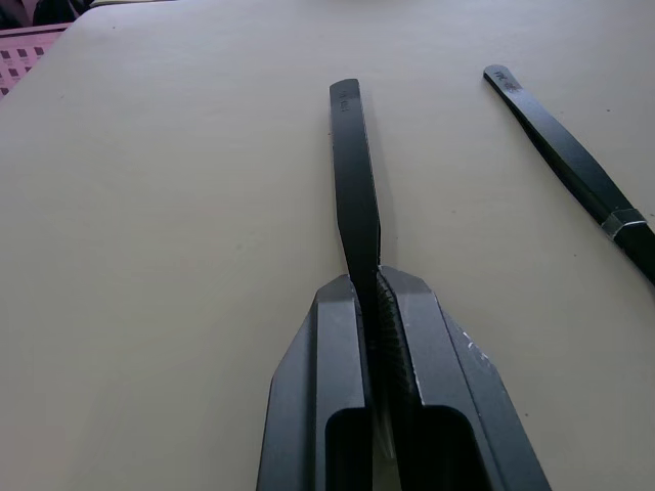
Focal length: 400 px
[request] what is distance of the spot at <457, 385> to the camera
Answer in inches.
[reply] 2.4 in
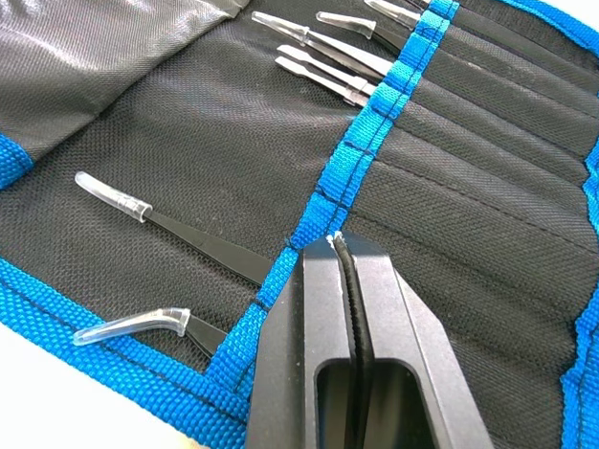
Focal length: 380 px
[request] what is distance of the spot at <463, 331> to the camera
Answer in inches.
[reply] 4.2 in
